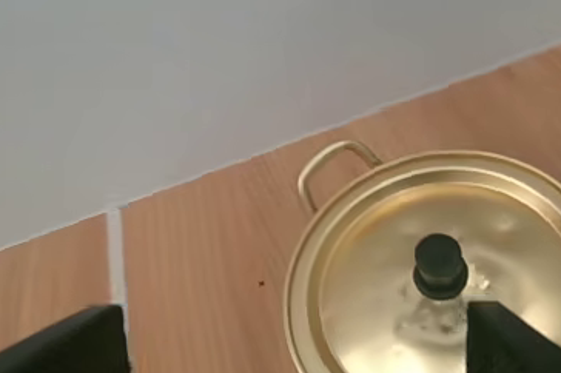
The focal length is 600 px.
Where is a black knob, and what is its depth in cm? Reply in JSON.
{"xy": [440, 275], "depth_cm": 28.4}
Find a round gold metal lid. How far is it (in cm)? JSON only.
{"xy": [378, 349], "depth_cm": 29.4}
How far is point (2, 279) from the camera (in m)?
0.464
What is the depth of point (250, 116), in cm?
45.7
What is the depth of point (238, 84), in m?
0.431
